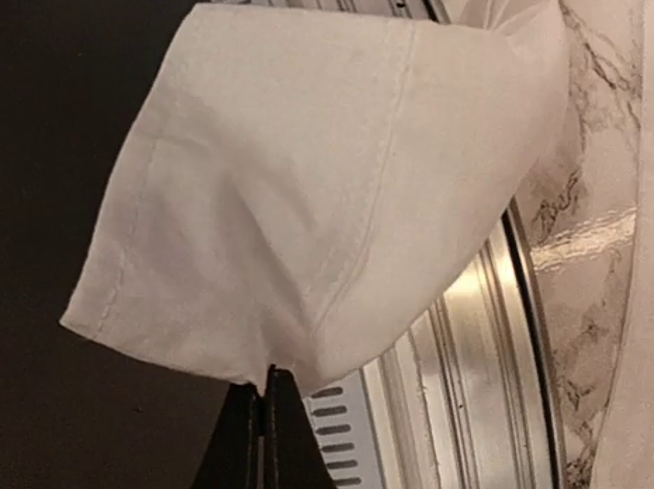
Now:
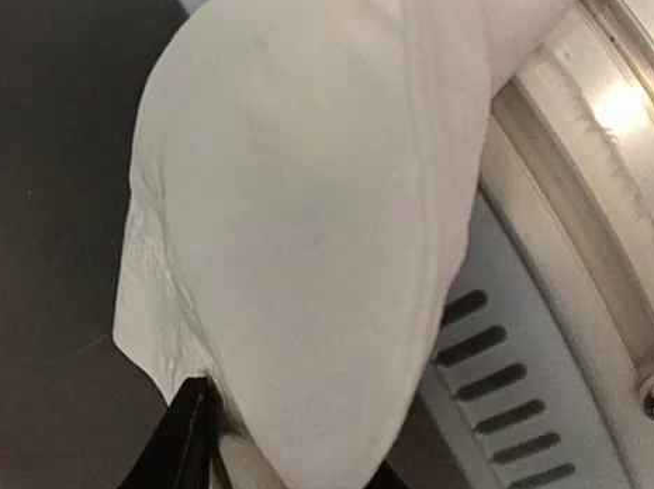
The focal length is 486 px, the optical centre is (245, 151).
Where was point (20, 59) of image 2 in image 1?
[116, 78]
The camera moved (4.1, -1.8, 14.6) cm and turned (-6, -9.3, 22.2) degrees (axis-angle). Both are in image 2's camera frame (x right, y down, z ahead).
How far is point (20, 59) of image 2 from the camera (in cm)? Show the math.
Same point in image 1: (116, 78)
Lens distortion: too large to triangulate
Depth ≈ 19.2 cm
